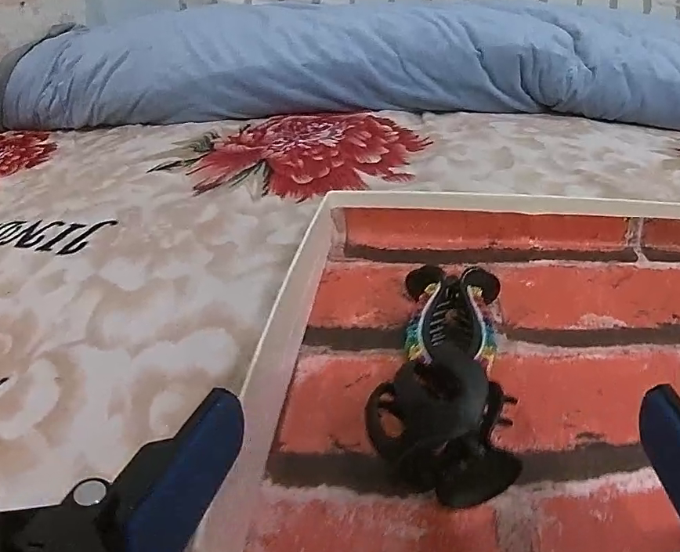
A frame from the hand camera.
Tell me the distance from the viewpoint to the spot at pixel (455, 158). 45.6 cm
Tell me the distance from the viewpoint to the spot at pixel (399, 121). 57.9 cm
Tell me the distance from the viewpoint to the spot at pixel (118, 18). 100.3 cm
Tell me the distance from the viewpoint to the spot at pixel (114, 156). 57.0 cm
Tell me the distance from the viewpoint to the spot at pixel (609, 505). 14.2 cm
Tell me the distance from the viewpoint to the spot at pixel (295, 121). 59.3 cm
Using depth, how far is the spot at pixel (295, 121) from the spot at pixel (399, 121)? 13.1 cm
